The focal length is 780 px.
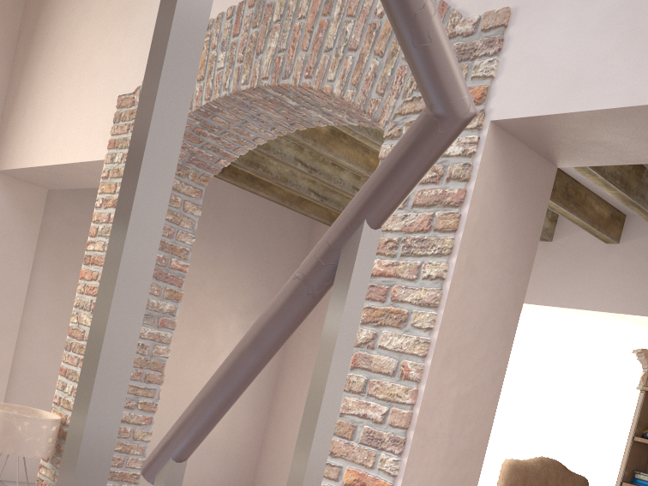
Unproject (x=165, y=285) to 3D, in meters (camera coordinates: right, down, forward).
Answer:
(-0.84, 0.24, 4.28)

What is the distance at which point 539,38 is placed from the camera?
2437mm

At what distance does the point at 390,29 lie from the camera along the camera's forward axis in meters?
2.95

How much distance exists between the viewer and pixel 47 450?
12.9 feet

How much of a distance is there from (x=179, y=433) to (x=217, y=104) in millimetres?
2821

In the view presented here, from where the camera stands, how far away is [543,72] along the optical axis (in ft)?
7.83

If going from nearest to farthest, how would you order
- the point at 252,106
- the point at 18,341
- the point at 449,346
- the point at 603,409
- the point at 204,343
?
the point at 449,346 → the point at 252,106 → the point at 18,341 → the point at 204,343 → the point at 603,409

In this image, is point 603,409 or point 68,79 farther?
point 603,409

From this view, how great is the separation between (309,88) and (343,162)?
1916mm

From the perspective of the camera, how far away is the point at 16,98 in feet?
19.4

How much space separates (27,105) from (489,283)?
417 centimetres

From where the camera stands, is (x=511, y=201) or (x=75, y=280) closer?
(x=511, y=201)

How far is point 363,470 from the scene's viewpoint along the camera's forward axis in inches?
95.6

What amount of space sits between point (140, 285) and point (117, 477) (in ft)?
12.3

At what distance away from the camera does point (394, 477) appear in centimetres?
232

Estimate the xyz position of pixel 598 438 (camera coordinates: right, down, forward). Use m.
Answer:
(2.94, 2.03, 7.96)

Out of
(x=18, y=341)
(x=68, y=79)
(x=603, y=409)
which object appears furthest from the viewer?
(x=603, y=409)

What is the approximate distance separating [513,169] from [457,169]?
0.66 ft

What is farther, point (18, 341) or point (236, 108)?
point (18, 341)

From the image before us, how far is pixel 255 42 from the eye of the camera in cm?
363

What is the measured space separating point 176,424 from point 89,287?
3.31 metres

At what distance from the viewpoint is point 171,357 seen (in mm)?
6889

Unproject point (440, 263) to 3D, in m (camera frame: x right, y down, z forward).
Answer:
(0.36, 0.06, 2.44)
